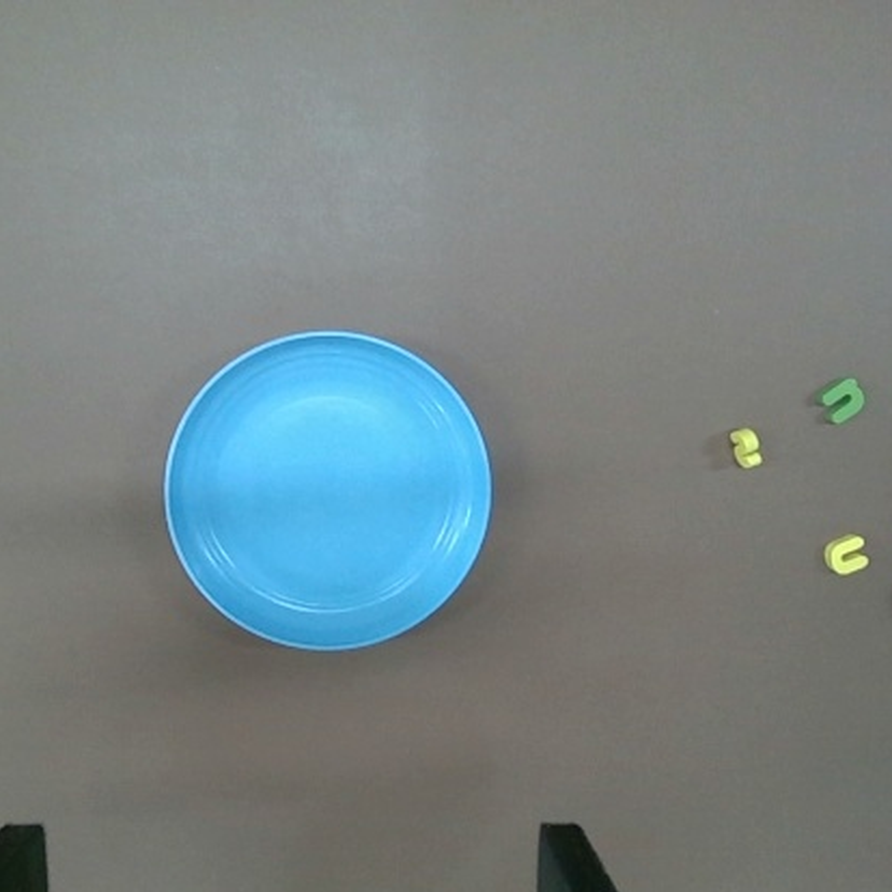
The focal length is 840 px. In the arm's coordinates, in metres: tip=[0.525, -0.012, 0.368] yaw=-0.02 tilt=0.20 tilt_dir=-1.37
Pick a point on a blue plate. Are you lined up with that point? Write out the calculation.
Blue plate: at (328, 462)
Going straight down, the gripper lands at: (302, 464)
Offset right in the picture ≈ 0.016 m
Offset up in the picture ≈ 0.000 m
Picture right, in the arm's axes = (cos(yaw), sin(yaw)) = (cos(-0.02), sin(-0.02)) = (1.000, -0.020)
Picture up, in the arm's axes = (-sin(yaw), cos(yaw)) = (0.020, 1.000)
Move = offset right * picture right + offset up * picture up = 0.016 * (1.000, -0.020) + 0.000 * (0.020, 1.000) = (0.016, 0.000) m
Goal = tip + move = (0.525, -0.012) + (0.016, 0.000) = (0.541, -0.012) m
Length of the move = sqrt(0.016^2 + 0.000^2) = 0.016 m
Lined up (within 0.02 m)? 0.016 < 0.02, so yes
